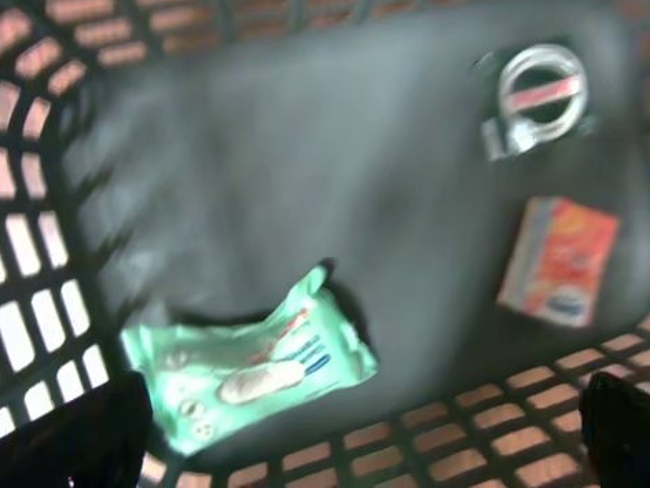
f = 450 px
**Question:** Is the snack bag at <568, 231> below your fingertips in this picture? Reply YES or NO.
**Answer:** NO

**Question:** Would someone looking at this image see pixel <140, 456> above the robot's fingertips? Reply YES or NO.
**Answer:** NO

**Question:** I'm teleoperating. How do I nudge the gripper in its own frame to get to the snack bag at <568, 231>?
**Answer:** 129 mm right, 44 mm down, 182 mm forward

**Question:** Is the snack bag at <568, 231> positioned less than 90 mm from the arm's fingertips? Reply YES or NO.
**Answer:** NO

